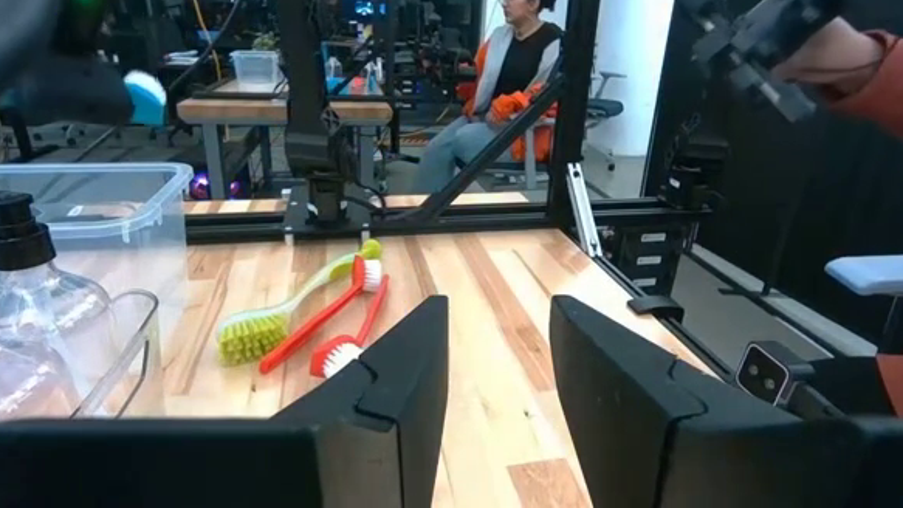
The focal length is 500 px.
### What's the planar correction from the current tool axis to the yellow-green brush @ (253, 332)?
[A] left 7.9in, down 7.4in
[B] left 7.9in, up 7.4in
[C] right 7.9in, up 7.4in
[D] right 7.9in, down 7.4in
A

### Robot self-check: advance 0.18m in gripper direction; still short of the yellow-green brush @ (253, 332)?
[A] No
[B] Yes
B

